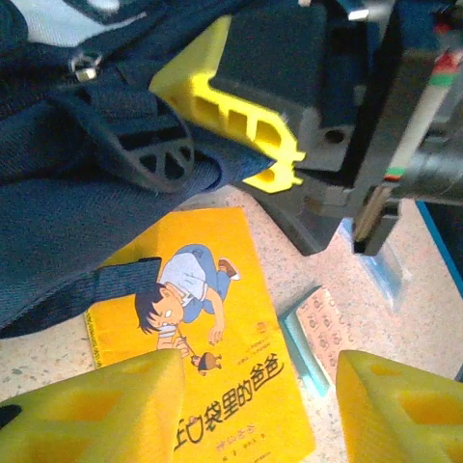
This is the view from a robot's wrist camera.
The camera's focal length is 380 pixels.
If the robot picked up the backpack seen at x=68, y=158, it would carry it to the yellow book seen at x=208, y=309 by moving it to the right in the frame.
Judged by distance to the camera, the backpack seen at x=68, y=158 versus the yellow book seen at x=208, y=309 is closer.
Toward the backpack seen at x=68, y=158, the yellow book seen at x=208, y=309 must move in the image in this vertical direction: up.
